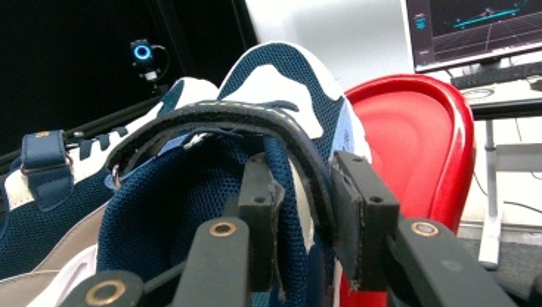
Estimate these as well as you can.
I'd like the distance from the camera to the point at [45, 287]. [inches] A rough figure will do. I'd estimate 8 in.
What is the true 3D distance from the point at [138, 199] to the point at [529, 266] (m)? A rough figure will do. Approximately 1.66 m.
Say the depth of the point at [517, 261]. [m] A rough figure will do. Somewhere near 1.30 m.
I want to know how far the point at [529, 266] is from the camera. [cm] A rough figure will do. Its depth is about 127 cm.
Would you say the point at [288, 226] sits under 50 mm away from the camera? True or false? False
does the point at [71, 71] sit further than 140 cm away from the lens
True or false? False
